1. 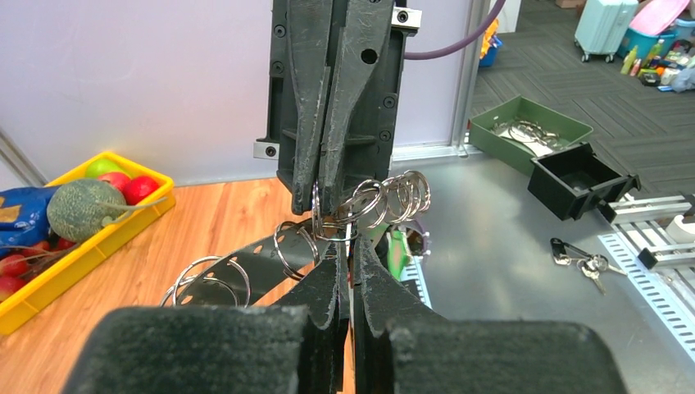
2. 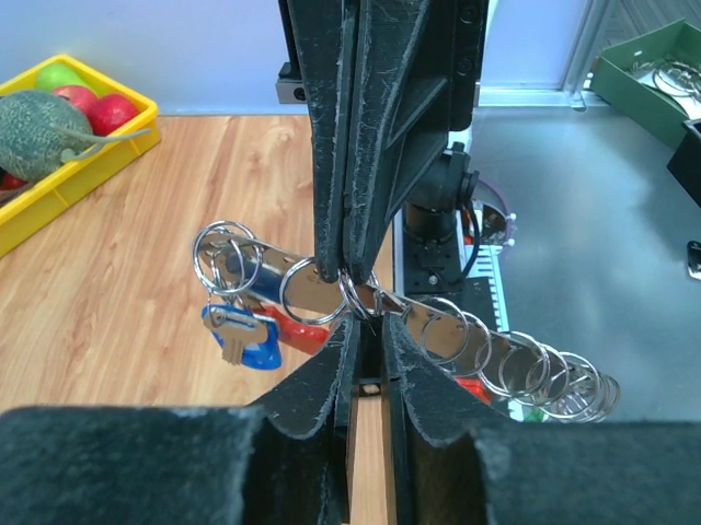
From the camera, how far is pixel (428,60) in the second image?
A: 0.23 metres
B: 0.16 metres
B: 0.16 metres
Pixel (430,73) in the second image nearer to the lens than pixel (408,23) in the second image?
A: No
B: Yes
A: No
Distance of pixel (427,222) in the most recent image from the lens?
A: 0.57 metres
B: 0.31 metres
A: 0.57 metres
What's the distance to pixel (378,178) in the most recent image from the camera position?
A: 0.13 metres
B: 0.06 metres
A: 0.13 metres
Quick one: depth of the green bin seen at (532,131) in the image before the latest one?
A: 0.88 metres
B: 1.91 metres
A: 0.88 metres
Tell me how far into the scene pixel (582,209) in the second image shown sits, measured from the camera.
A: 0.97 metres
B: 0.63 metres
B: 0.63 metres
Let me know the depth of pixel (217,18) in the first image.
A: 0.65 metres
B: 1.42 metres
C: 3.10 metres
A: 0.65 metres
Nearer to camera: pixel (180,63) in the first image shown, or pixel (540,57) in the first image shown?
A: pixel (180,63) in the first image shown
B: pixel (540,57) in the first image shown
A: pixel (180,63) in the first image shown
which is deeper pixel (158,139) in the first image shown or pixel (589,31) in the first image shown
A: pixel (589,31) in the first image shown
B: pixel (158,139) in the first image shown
A: pixel (589,31) in the first image shown
